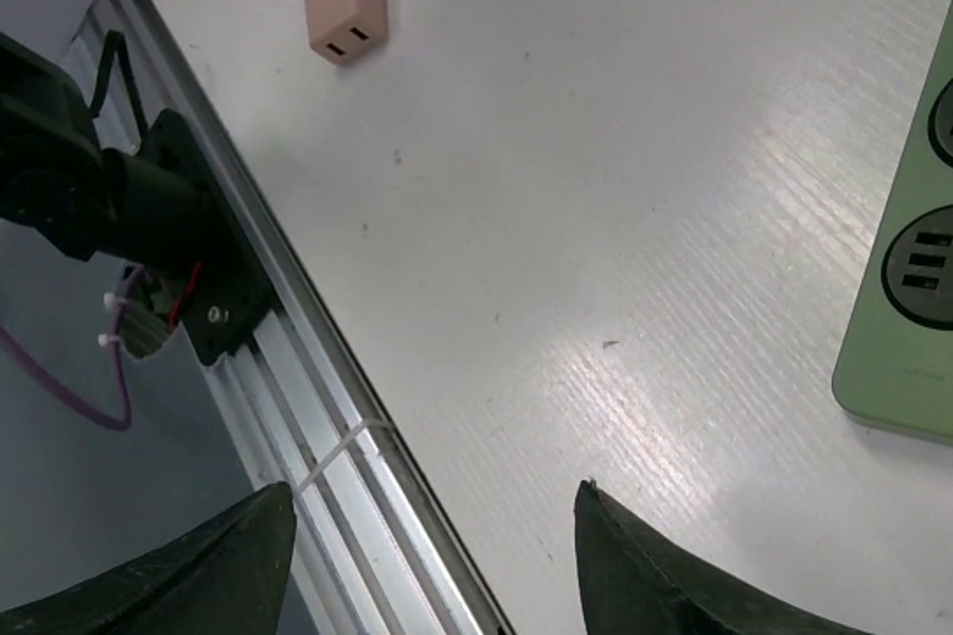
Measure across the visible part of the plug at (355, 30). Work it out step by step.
True size ≈ 4.4 cm
Opposite edges: (308, 30), (387, 30)
Size in the image = 387 − 308 = 79 px
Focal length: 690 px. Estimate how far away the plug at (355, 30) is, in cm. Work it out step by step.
Depth = focal length × true size / size in the image = 690 × 4.4 / 79 = 38.4 cm
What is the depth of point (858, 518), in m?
0.228
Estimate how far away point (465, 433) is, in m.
0.325
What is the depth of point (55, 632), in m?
0.072
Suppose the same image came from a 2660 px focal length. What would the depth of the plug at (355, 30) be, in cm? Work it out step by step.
Depth = focal length × true size / size in the image = 2660 × 4.4 / 79 = 148.2 cm
